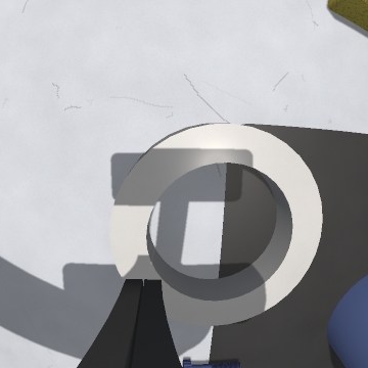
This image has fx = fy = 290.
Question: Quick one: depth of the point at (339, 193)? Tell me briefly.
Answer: Close to 170 millimetres.

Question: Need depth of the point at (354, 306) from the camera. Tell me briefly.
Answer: I'd say 173 millimetres.

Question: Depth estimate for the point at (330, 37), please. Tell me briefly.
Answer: Around 149 millimetres.

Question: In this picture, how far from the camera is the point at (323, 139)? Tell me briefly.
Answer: About 162 millimetres.

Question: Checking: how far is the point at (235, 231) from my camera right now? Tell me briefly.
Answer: The point at (235, 231) sits about 170 millimetres away.

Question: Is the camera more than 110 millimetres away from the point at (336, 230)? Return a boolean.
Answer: True

